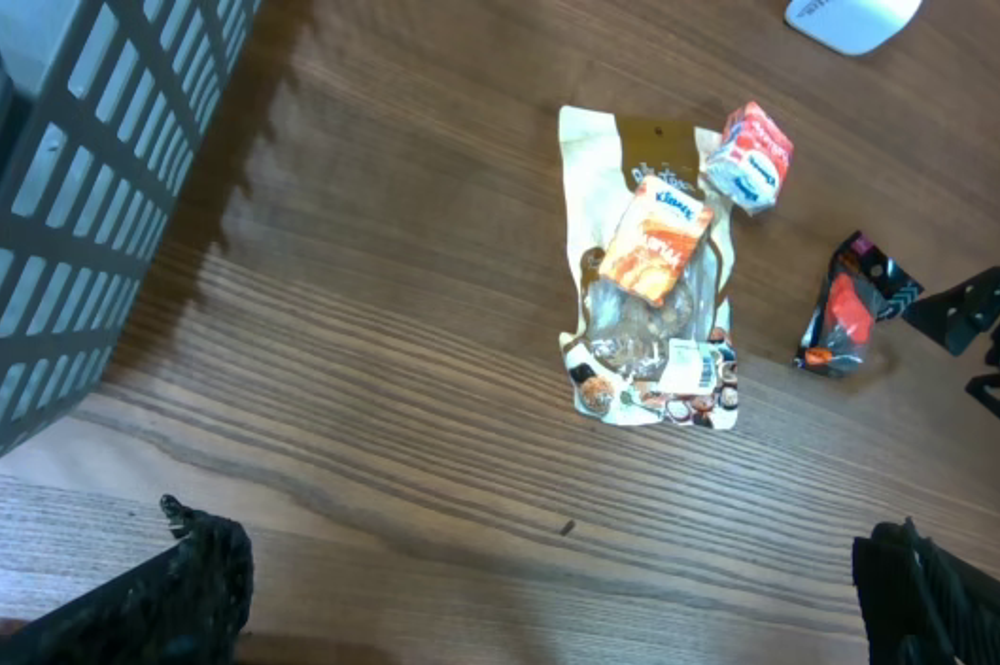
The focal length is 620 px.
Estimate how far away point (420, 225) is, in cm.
40.7
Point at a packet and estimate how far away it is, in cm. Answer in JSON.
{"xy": [651, 358], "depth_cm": 43.4}
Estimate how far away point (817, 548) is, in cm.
52.0
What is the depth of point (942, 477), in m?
0.567
